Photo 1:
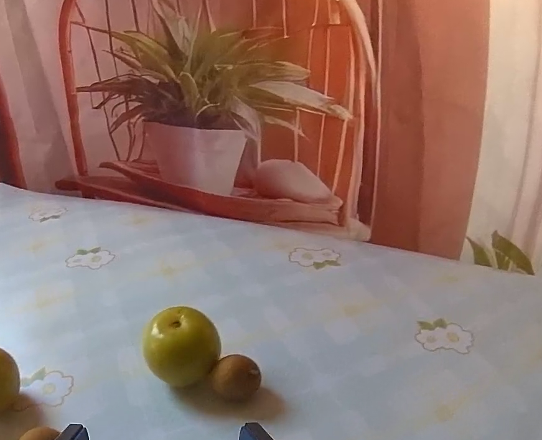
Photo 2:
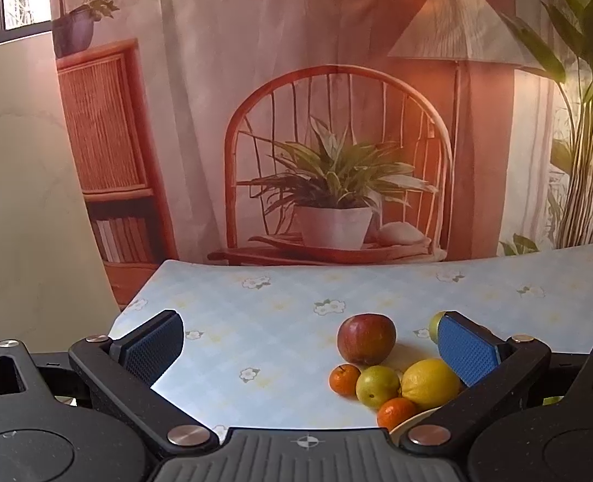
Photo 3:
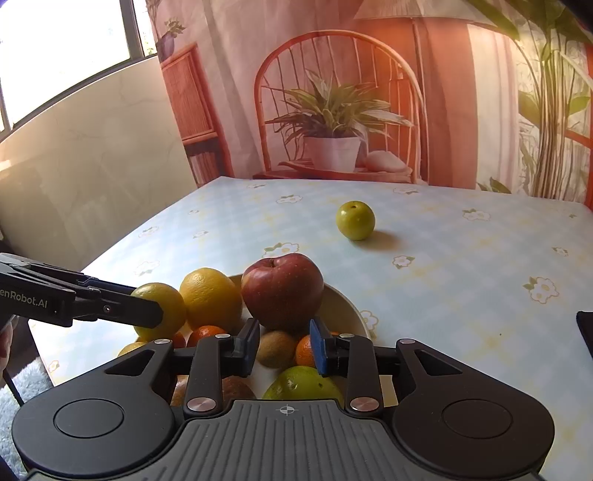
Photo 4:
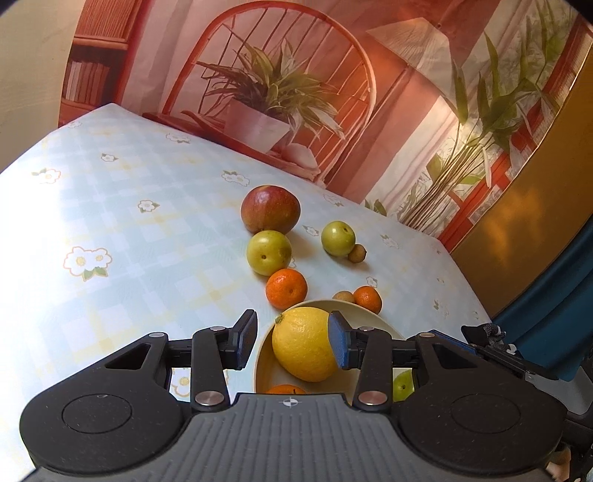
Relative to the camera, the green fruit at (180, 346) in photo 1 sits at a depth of twenty-five centimetres.
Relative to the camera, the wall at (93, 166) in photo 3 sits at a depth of eighty-six centimetres.
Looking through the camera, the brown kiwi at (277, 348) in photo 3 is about eighteen centimetres away.
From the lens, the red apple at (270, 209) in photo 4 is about thirty centimetres away.
